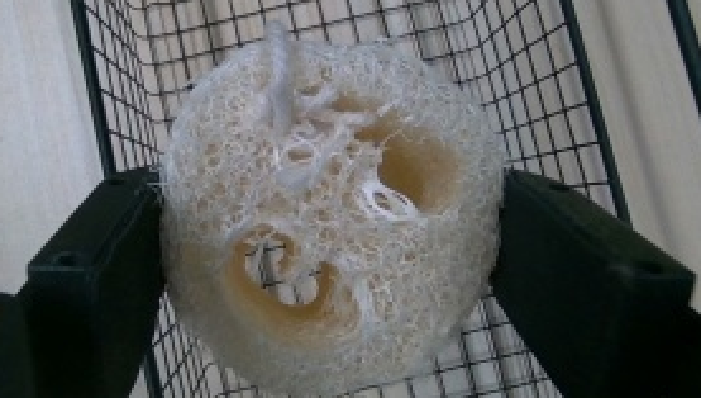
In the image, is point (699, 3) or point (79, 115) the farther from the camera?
point (699, 3)

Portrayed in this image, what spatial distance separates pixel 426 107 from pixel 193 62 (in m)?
0.17

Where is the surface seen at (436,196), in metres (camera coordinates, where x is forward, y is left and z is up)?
(0.093, -0.014, 0.001)

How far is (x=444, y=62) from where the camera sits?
24.7 cm

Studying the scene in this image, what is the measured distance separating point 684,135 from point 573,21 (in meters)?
0.12

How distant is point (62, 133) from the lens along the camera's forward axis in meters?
0.23

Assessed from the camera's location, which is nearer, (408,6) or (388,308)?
(388,308)

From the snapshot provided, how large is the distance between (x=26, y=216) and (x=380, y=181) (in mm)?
198

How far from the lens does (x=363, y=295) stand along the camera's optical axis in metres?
0.09

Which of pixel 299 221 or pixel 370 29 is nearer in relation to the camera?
pixel 299 221

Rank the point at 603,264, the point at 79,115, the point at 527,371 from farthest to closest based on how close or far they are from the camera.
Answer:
1. the point at 527,371
2. the point at 79,115
3. the point at 603,264

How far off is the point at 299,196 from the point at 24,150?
0.20m

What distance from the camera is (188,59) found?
23.3 centimetres

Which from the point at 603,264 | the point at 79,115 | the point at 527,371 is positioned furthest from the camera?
the point at 527,371

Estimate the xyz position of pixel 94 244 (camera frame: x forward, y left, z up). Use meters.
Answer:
(0.069, 0.033, -0.006)

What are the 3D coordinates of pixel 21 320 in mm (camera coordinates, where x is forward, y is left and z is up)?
(60, 38, -14)

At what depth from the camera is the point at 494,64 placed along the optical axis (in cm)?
25.1

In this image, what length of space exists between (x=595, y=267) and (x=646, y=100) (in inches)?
8.41

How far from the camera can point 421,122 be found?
0.294 feet

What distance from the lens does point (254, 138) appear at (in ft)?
0.28

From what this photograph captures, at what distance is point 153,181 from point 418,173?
1.75 inches

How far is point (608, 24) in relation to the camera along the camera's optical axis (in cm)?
25.7

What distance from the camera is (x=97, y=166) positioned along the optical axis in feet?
0.75
